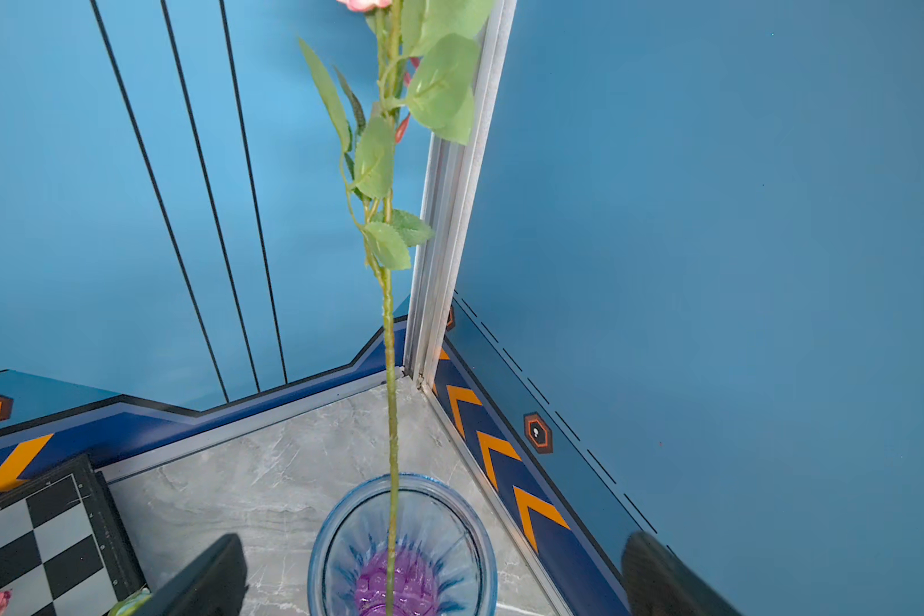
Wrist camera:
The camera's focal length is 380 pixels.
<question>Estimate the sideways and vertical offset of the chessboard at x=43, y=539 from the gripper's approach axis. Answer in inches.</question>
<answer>13.9 in to the left, 8.7 in down</answer>
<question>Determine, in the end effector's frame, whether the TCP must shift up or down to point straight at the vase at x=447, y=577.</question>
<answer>down</answer>
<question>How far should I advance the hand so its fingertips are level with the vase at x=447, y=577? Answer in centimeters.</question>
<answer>7.9 cm</answer>
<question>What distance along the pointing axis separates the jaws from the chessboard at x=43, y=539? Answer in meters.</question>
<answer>0.166 m</answer>
